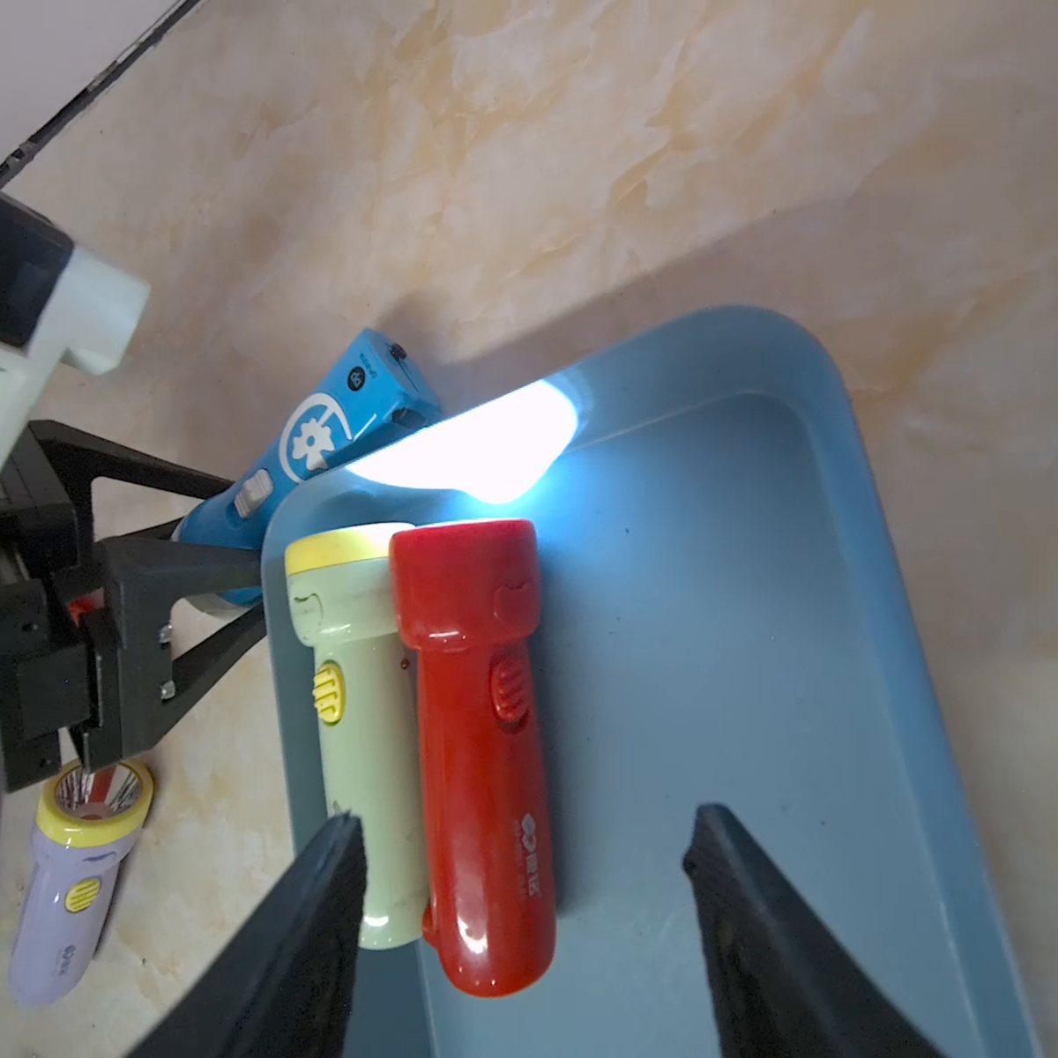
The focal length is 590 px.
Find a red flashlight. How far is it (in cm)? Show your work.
Position in the image: (464, 570)
Edges: (421, 765), (542, 754)
Size in the image = sqrt((542 - 421)^2 + (765 - 754)^2) = 121 px
Physical size: about 3.6 cm
Distance = focal length * physical size / size in the image = 590 * 3.6 / 121 = 17.6 cm
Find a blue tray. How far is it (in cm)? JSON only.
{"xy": [728, 659], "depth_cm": 17.1}
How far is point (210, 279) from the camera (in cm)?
31.1
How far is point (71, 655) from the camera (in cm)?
18.0
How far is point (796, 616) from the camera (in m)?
0.163
